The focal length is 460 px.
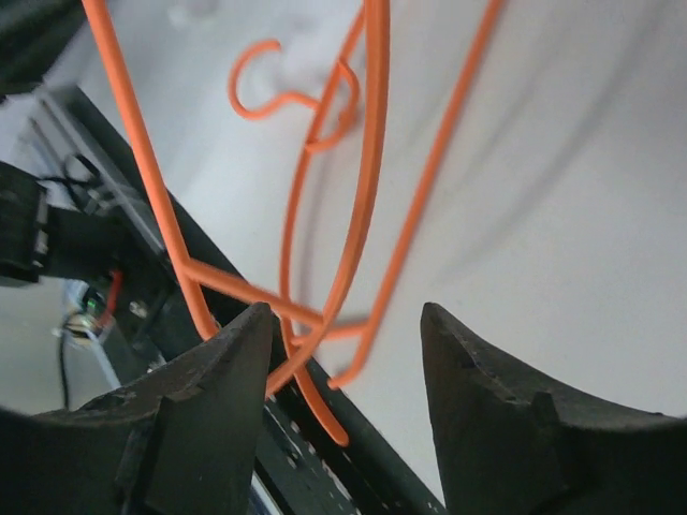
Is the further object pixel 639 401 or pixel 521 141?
pixel 521 141

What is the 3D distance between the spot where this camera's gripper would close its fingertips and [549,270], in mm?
134

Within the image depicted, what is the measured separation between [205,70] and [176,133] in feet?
0.210

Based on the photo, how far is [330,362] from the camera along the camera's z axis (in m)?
0.301

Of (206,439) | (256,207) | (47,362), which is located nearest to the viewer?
(206,439)

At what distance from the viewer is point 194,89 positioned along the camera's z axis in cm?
43.0

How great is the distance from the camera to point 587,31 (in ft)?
0.792

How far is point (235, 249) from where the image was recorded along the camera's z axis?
36.7 cm

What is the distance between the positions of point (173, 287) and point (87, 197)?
173 mm

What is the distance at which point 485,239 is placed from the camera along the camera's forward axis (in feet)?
0.838

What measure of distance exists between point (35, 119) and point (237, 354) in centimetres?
66.7

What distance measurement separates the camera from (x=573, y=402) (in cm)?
7.1

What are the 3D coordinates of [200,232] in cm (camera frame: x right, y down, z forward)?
(-12.3, -2.2, 39.9)

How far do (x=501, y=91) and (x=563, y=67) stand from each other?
0.110 feet

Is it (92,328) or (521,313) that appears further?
(92,328)

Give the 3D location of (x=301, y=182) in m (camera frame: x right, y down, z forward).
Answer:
(-0.029, -0.052, 0.325)

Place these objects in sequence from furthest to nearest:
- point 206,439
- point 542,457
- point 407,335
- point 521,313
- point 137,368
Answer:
point 137,368
point 407,335
point 521,313
point 206,439
point 542,457

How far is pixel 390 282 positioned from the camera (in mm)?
282

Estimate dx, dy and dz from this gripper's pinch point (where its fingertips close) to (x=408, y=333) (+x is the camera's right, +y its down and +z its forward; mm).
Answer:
(37, 28, 123)

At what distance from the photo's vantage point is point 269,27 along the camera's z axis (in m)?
0.384

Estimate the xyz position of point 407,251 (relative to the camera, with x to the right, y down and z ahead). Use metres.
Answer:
(0.039, -0.004, 0.281)

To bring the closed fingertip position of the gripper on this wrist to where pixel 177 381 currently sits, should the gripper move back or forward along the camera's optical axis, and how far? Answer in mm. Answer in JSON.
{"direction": "back", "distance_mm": 65}

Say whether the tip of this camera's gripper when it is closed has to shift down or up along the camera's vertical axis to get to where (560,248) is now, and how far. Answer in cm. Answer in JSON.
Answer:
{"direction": "up", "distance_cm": 2.2}

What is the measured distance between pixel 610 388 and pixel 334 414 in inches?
6.32

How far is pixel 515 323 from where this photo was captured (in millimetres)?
239

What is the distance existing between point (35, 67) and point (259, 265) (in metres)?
0.199

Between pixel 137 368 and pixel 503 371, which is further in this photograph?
pixel 137 368
